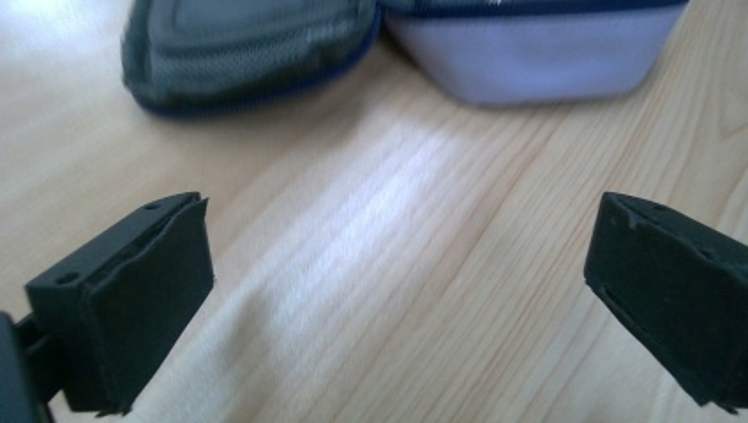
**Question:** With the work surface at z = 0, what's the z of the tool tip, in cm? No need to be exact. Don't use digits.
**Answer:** two centimetres

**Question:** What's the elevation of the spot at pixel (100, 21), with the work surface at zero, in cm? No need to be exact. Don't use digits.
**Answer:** zero centimetres

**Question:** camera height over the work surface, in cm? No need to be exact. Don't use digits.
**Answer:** twelve centimetres

